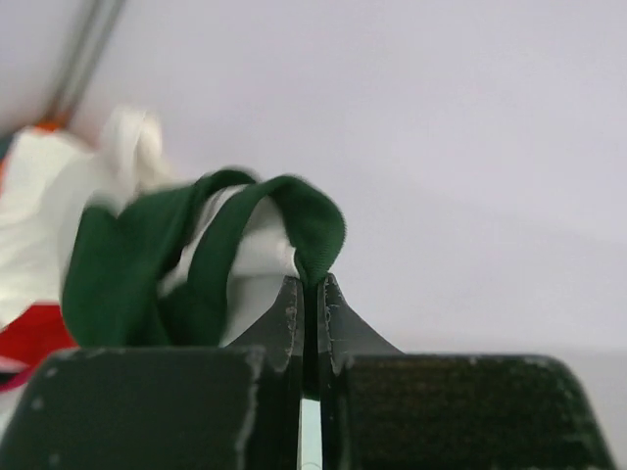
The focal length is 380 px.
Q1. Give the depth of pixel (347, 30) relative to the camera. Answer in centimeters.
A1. 42.4 cm.

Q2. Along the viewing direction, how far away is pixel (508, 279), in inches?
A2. 22.0 in.

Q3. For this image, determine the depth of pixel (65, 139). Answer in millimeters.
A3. 561 mm.

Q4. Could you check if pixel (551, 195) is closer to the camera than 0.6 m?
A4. Yes.

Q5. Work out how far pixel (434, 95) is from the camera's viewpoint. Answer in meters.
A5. 0.442 m.

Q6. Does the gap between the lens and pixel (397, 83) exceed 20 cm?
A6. Yes.

